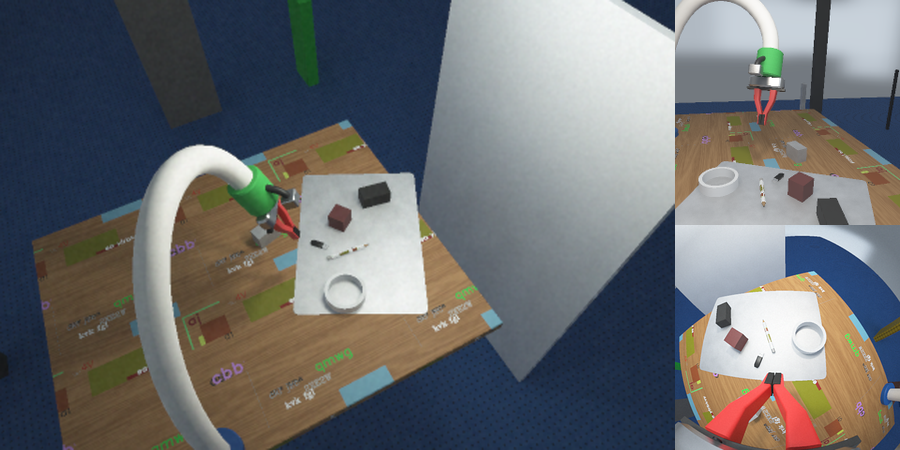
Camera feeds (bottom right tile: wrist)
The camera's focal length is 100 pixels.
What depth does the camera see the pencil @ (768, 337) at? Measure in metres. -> 0.262 m.
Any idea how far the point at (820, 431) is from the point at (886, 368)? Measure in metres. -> 1.832 m.
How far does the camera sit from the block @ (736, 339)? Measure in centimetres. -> 22.4 cm.
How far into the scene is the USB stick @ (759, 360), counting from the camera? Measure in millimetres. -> 243 mm.
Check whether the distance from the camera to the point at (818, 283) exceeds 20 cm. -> Yes.
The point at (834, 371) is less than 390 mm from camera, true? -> Yes.
